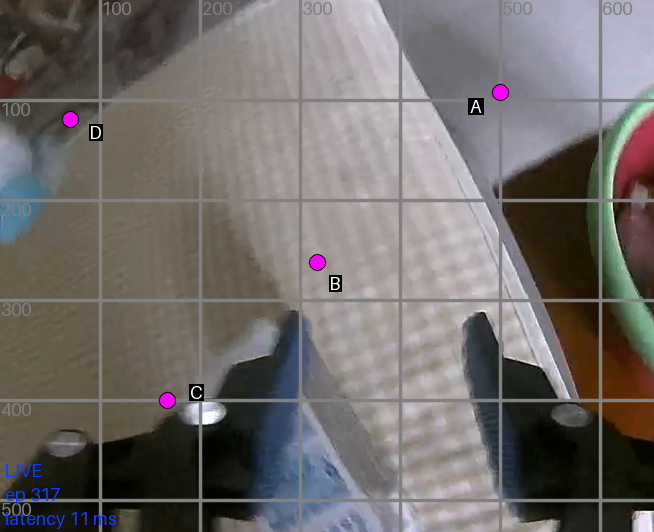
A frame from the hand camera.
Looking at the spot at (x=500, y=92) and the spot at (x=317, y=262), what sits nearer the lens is the spot at (x=317, y=262).
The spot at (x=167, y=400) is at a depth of 27 cm.
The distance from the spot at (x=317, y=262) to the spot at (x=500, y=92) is 102 cm.
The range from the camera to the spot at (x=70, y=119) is 50 cm.
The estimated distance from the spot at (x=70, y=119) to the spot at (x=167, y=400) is 41 cm.
